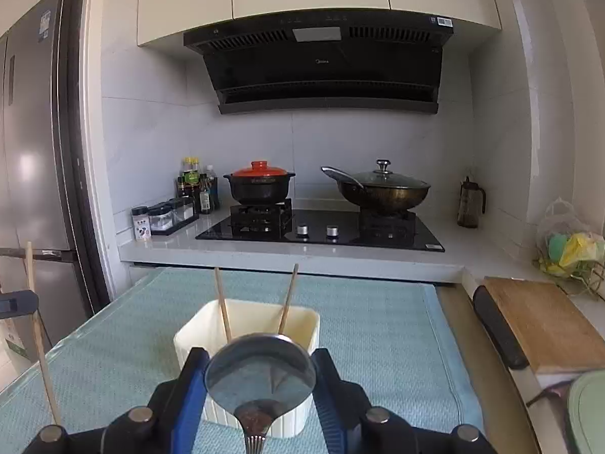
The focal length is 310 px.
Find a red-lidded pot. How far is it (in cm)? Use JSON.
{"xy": [261, 181], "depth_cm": 98.2}
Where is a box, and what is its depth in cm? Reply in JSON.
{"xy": [190, 335], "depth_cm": 38.9}
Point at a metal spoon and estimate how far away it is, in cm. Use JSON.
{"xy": [261, 373], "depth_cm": 10.4}
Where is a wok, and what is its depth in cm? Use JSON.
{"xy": [382, 189], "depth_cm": 81.7}
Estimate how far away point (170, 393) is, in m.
0.086
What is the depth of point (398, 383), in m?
0.422
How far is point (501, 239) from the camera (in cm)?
78.5
